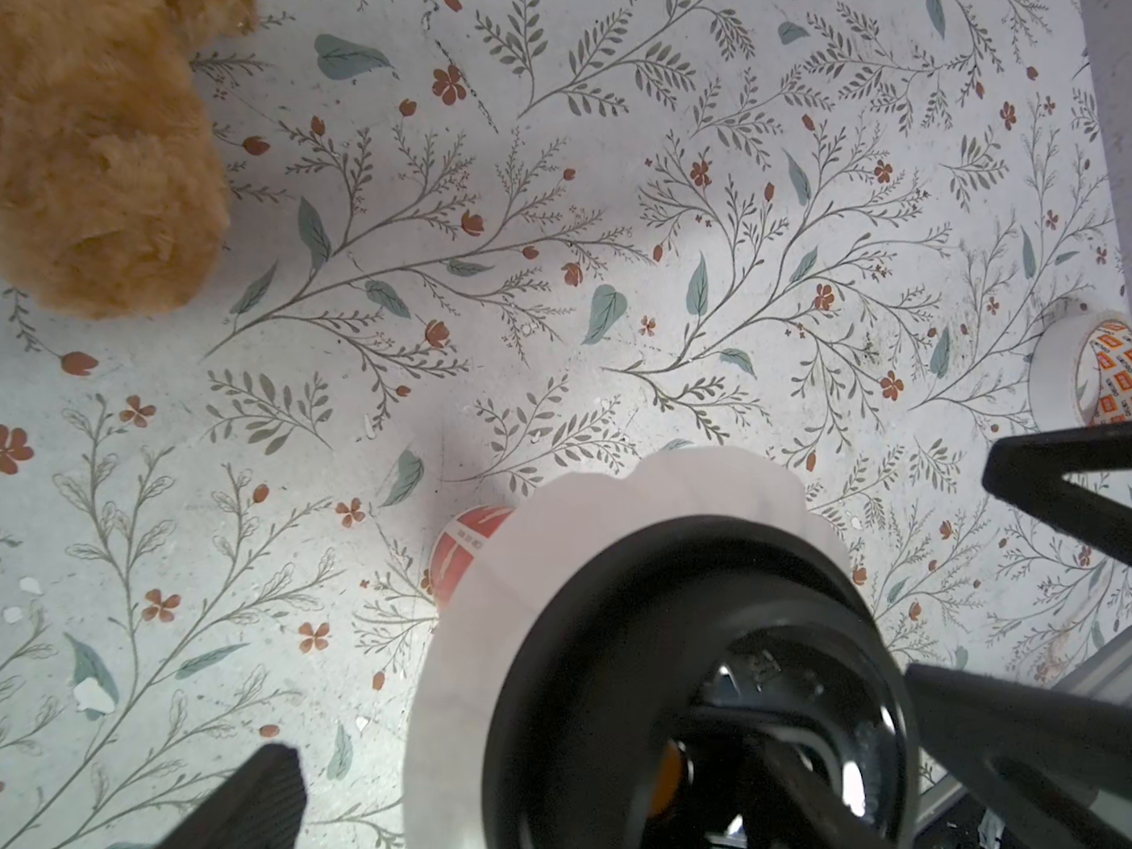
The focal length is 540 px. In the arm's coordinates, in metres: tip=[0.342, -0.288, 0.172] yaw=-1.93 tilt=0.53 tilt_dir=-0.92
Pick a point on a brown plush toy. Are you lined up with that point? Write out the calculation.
Brown plush toy: at (99, 174)
Going straight down, the gripper lands at: (430, 574)
Offset right in the picture ≈ -0.101 m
Offset up in the picture ≈ 0.130 m
Picture right, in the arm's axes = (cos(yaw), sin(yaw)) = (cos(-1.93), sin(-1.93)) = (-0.352, -0.936)
Picture up, in the arm's axes = (-sin(yaw), cos(yaw)) = (0.936, -0.352)
Move = offset right × picture right + offset up × picture up = -0.101 × (-0.352, -0.936) + 0.130 × (0.936, -0.352) = (0.157, 0.049) m
Goal = tip + move = (0.342, -0.288) + (0.157, 0.049) = (0.499, -0.239) m
Distance to move = √(0.157² + 0.049²) = 0.164 m
Lined up (within 0.02 m)? 0.164 ≥ 0.02, so no
